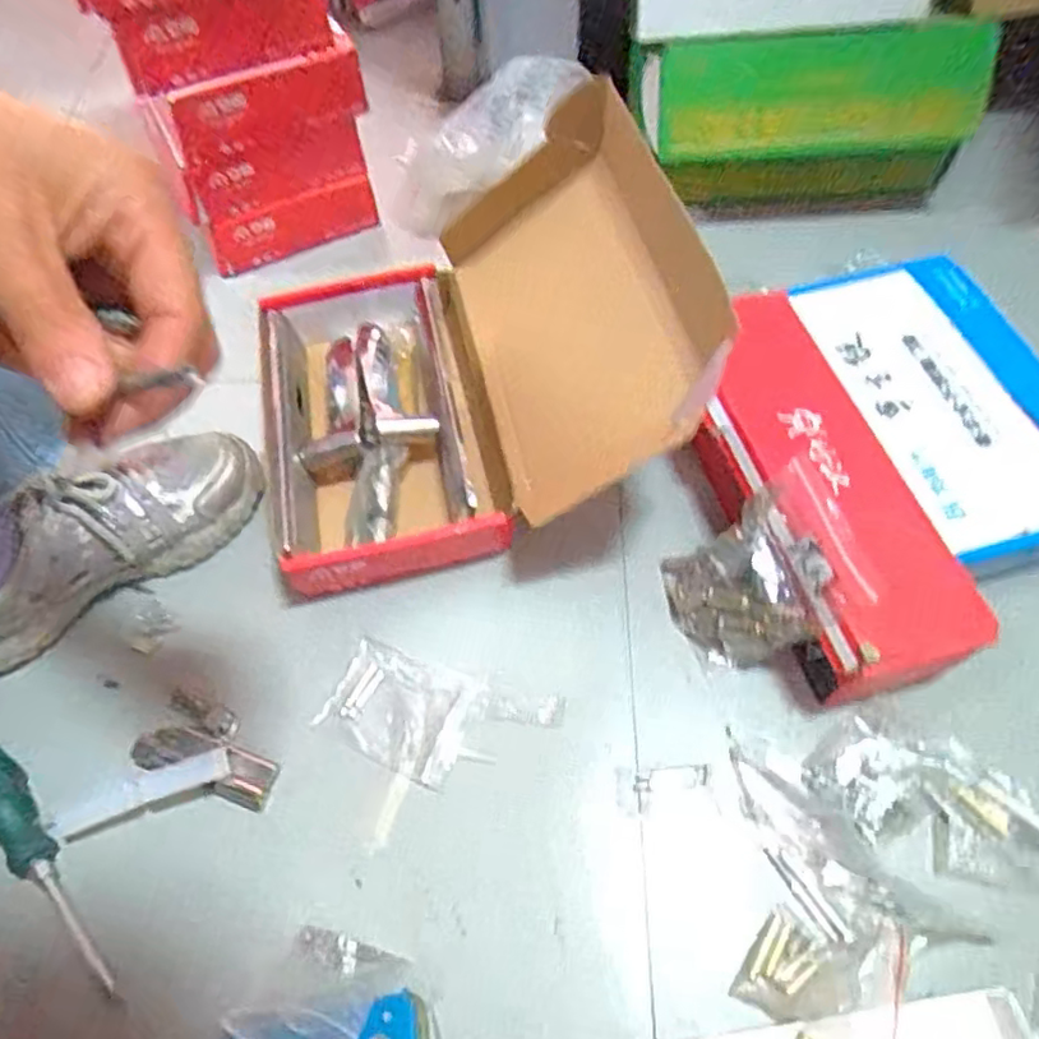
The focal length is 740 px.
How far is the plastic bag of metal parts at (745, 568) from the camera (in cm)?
47.8
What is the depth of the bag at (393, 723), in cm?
47.9
